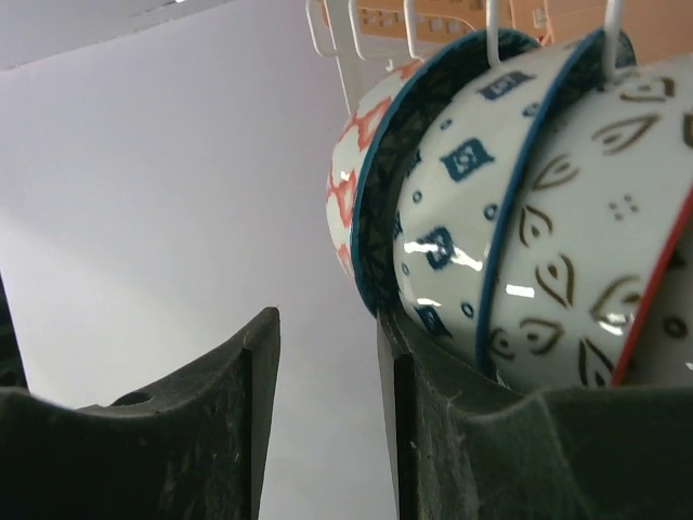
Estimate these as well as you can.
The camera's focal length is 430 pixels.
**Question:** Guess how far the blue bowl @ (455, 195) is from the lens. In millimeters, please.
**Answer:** Looks like 108 mm.

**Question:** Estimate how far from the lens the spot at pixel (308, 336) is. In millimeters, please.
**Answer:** 641 mm, roughly.

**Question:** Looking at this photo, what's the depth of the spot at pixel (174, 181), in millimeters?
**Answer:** Roughly 652 mm from the viewpoint.

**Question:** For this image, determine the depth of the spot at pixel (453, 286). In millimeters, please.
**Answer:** Depth: 109 mm.

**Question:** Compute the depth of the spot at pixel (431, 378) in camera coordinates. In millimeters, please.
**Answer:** The spot at pixel (431, 378) sits about 84 mm away.

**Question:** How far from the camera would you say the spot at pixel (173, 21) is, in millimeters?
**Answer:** I'd say 617 mm.

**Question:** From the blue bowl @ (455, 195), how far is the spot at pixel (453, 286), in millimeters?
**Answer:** The distance is about 23 mm.

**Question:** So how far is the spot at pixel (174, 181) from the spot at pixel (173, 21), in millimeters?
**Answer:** Best guess: 232 mm.

